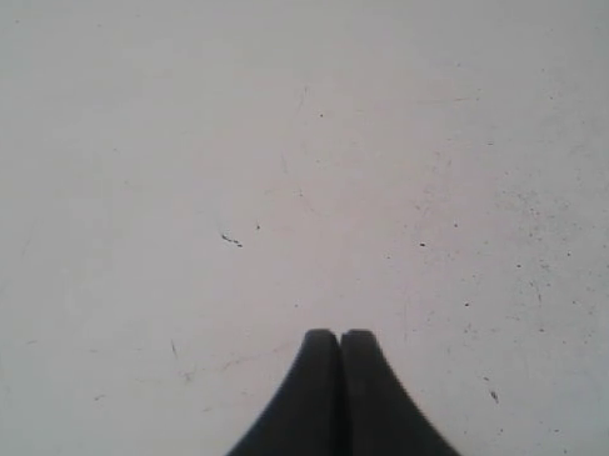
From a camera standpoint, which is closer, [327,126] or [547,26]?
[327,126]

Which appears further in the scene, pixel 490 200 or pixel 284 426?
pixel 490 200

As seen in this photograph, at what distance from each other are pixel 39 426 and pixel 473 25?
0.43 metres

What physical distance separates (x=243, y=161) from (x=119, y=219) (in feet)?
0.26

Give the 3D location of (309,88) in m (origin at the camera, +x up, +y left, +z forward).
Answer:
(0.097, -0.003, 0.422)

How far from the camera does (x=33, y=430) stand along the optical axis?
0.24 meters

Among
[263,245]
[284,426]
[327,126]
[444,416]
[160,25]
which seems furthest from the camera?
[160,25]

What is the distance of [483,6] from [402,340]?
0.37 m

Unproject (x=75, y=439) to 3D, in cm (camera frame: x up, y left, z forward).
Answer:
(-7.8, 8.4, 23.5)

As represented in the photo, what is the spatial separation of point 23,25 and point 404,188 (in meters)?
0.33

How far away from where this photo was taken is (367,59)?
45.3 centimetres

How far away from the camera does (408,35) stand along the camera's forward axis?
0.48 metres

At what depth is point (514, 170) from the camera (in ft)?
1.18

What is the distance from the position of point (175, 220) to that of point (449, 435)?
170mm

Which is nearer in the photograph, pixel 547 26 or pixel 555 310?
pixel 555 310

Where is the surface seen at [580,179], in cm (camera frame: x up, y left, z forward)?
(2.8, -16.1, 35.4)

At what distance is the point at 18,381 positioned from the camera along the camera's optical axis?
9.90 inches

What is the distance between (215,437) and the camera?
235 mm

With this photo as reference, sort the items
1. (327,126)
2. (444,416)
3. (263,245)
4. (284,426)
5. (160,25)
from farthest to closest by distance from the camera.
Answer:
(160,25)
(327,126)
(263,245)
(444,416)
(284,426)

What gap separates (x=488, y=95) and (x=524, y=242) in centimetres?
14.7

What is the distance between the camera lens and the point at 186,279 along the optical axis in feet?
0.95

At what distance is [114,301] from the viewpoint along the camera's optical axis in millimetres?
281

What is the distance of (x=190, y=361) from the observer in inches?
10.20
